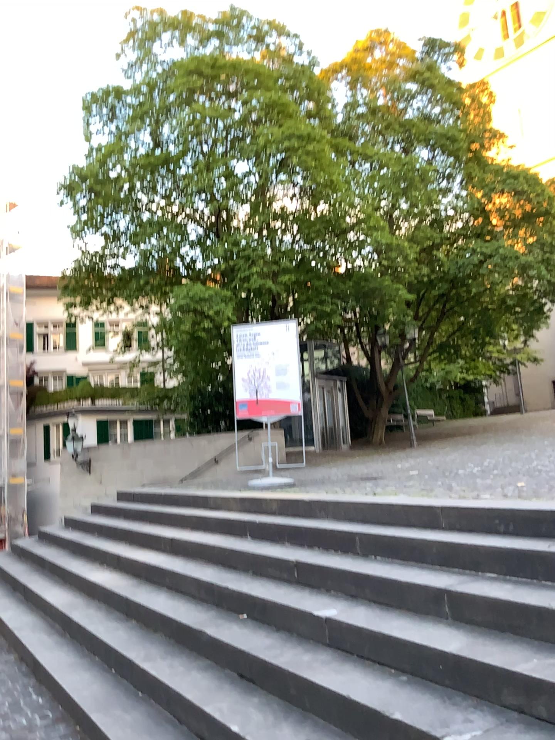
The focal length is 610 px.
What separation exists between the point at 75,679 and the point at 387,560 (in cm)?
203

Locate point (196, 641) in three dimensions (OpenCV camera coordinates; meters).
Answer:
(-0.47, 1.64, 3.60)

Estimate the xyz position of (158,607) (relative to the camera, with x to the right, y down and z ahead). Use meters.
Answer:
(-0.79, 1.65, 4.15)

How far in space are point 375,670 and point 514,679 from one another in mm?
650

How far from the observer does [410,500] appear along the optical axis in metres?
4.15

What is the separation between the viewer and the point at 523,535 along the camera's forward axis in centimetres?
325

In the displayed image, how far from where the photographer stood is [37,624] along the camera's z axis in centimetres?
480

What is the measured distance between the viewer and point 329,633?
306cm

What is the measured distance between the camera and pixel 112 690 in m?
3.50

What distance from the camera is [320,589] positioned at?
3621 millimetres

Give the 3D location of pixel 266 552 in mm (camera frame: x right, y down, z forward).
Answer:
(-73, 1349, 4359)

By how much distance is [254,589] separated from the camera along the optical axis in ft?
12.4

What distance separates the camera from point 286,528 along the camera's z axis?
468 cm

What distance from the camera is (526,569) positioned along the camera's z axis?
9.40 feet
